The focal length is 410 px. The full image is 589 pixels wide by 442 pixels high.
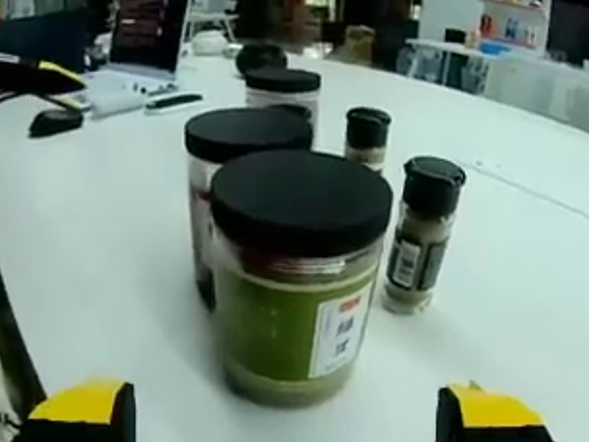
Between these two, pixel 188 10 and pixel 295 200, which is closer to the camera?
pixel 295 200

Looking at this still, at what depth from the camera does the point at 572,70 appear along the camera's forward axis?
90.5cm

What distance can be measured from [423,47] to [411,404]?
14.785 ft

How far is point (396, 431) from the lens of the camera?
202 mm

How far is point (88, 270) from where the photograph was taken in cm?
30.4

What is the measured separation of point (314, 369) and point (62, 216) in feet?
1.029

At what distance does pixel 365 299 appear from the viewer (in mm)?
186

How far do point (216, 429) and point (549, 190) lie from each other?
52.9cm

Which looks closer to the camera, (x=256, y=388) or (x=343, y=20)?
(x=256, y=388)

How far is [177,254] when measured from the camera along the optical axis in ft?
1.097

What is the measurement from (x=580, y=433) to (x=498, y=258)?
197 millimetres

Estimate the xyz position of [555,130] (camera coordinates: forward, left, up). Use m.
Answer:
(0.818, -0.625, 0.206)

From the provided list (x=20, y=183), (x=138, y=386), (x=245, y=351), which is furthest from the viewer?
(x=20, y=183)

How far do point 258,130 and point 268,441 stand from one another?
0.184m

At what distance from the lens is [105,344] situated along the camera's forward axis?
0.789ft

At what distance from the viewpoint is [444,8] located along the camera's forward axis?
456.1 cm

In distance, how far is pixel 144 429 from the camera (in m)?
0.192

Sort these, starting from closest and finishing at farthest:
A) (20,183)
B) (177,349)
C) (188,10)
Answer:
(177,349) → (20,183) → (188,10)

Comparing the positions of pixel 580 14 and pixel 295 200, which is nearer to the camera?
pixel 295 200

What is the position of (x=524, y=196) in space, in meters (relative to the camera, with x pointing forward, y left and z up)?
(0.478, -0.303, 0.028)

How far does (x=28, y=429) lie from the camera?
2.91 inches

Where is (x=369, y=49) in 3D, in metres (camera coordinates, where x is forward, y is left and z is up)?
(5.148, -1.027, 2.318)

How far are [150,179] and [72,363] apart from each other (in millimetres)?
276
